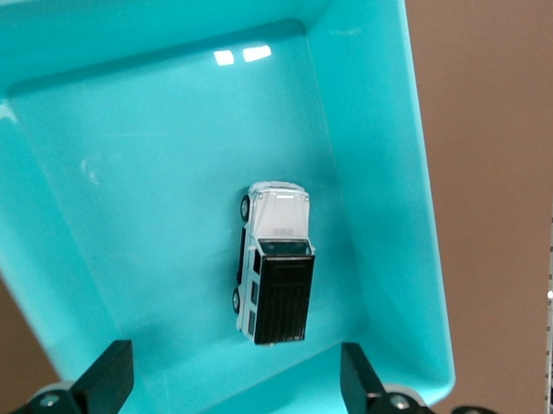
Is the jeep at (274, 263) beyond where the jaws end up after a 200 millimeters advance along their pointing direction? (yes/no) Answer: no
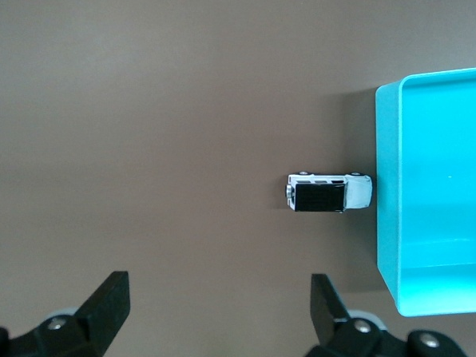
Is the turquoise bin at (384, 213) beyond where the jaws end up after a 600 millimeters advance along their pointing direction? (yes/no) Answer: no
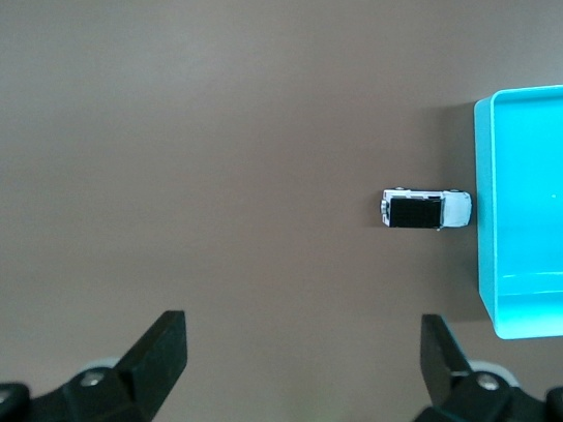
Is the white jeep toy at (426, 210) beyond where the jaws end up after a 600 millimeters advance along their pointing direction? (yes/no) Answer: no
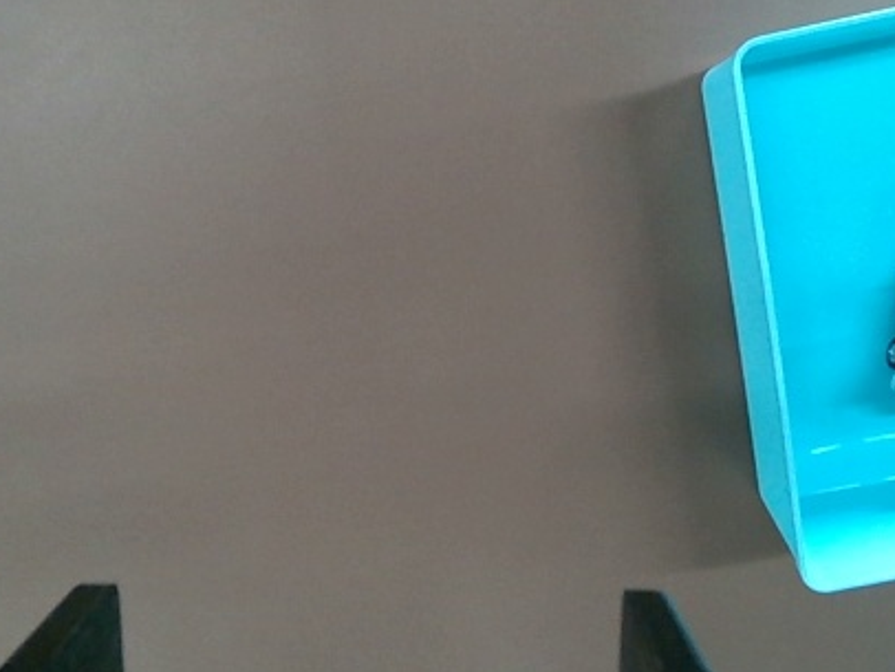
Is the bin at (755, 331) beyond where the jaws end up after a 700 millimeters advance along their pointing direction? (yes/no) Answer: no
